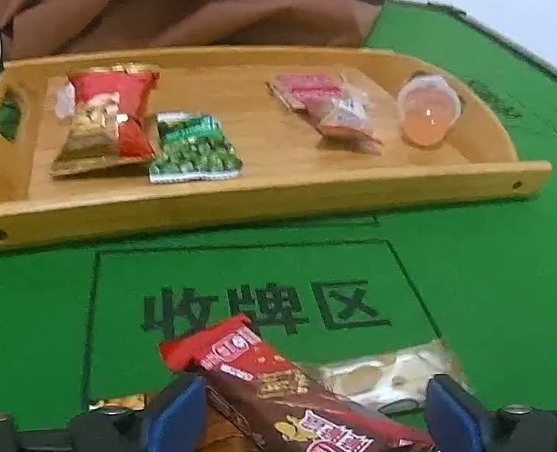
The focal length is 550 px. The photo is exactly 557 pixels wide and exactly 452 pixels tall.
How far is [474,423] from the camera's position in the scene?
104 millimetres

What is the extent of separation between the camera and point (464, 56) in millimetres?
676

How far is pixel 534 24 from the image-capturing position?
1.022 metres

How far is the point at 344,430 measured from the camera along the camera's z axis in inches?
5.94

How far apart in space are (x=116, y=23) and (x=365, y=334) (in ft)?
1.199

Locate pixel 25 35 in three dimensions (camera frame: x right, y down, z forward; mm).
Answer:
(-227, -171, 430)

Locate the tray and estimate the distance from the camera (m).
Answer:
(244,205), 0.286 m

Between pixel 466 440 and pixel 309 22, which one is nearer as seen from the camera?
pixel 466 440

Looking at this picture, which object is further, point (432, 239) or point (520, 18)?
point (520, 18)

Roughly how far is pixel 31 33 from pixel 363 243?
350mm

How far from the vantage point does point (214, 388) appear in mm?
167

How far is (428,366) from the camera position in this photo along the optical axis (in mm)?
204

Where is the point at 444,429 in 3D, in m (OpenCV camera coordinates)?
(0.039, 0.048, 0.118)

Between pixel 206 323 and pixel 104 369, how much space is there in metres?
0.050

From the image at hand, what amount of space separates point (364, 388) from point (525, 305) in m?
0.122

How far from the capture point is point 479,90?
0.561 meters

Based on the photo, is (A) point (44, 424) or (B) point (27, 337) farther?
(B) point (27, 337)

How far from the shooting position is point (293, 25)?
49.5 centimetres
